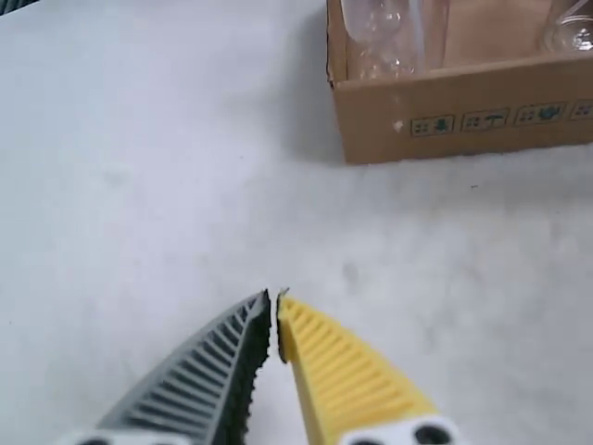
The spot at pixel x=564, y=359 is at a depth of 7 inches.
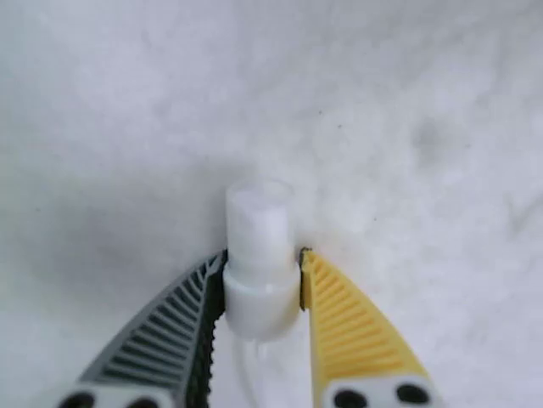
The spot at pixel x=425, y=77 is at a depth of 4 inches.
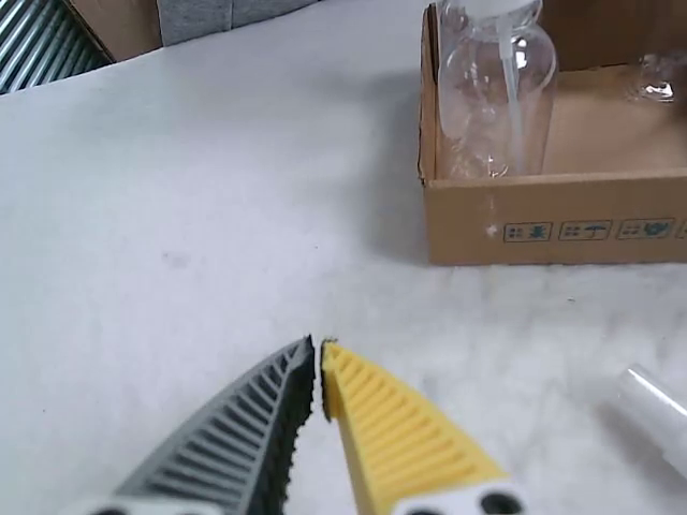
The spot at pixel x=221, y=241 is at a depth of 12 inches.
